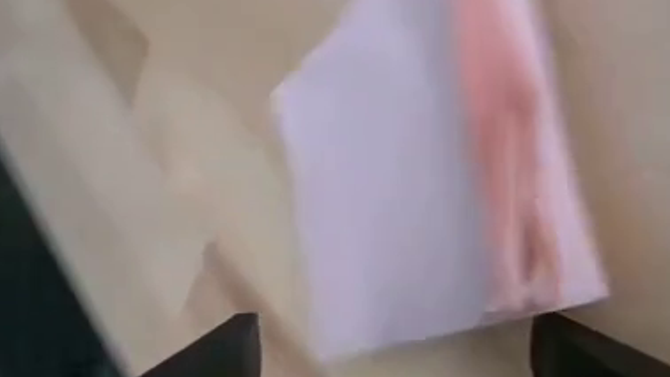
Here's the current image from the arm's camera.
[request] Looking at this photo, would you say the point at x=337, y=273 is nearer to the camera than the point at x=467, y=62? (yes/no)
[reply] no
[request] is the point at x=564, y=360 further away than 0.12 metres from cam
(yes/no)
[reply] no
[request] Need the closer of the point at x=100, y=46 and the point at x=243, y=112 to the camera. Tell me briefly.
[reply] Should be the point at x=243, y=112.
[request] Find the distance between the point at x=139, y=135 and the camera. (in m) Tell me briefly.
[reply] That's 0.234 metres.
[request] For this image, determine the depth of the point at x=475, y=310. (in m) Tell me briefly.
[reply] Roughly 0.123 metres from the viewpoint.
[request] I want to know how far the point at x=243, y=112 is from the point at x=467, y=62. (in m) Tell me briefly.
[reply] 0.081 metres
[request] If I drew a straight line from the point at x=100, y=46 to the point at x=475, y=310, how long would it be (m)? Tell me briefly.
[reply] Approximately 0.207 metres.
